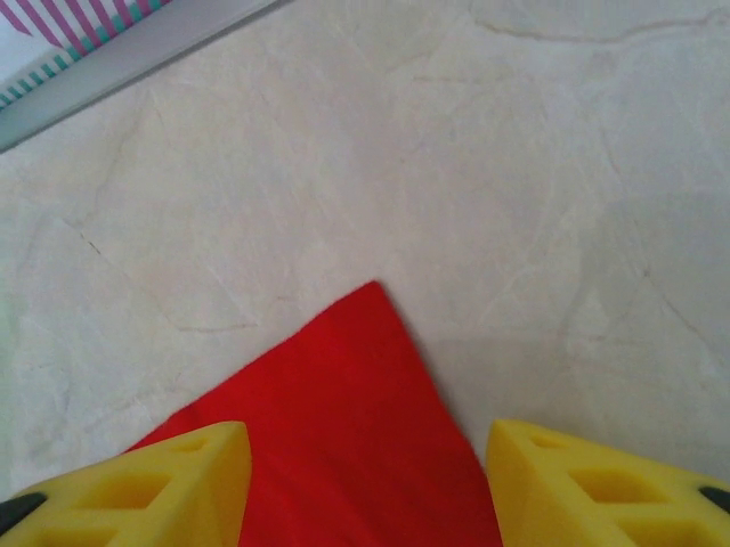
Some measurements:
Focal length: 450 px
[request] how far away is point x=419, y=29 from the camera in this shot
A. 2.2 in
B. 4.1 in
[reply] B
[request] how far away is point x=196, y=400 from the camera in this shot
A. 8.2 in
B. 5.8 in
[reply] B
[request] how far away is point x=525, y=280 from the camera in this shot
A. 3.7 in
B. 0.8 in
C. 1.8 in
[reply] A
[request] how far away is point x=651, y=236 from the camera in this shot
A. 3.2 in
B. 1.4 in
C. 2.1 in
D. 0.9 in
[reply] A
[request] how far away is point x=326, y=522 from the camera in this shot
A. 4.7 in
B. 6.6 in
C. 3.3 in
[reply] A
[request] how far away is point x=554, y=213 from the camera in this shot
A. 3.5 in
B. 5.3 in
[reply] A
